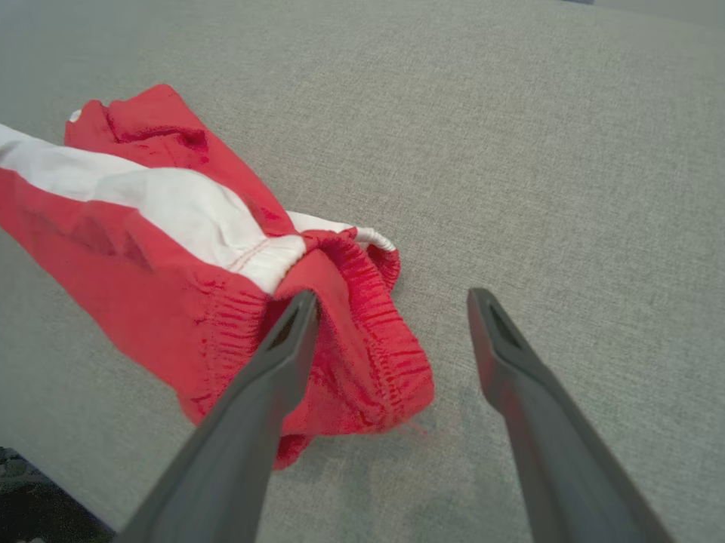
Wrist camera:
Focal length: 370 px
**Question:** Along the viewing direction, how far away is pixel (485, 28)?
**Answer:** 28.8 cm

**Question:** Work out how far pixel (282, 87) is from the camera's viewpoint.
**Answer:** 27.5 cm

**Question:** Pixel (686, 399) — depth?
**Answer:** 15.3 cm

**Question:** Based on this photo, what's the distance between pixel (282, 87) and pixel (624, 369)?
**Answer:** 27.8 cm

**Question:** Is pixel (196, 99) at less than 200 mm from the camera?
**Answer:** No

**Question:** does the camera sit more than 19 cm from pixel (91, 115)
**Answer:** Yes

